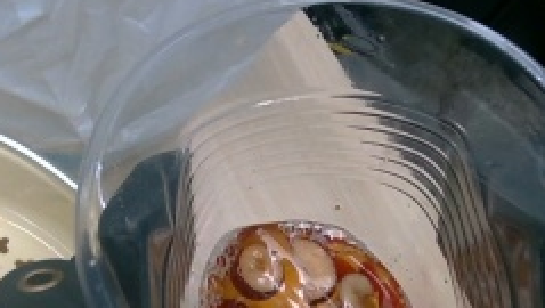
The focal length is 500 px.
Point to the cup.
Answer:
[427, 142]

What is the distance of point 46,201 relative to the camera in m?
0.179

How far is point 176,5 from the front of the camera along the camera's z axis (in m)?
0.207

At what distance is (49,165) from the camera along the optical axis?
6.89 inches

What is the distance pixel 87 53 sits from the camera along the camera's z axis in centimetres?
20.9

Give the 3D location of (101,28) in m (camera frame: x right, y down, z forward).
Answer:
(-0.070, -0.051, 0.203)

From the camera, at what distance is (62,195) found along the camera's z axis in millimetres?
176

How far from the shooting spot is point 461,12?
5.109 ft

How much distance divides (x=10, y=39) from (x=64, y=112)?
0.152ft

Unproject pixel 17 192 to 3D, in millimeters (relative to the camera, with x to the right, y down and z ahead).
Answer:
(-93, 14, 179)

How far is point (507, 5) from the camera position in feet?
4.809

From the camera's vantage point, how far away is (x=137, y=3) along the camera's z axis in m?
0.200
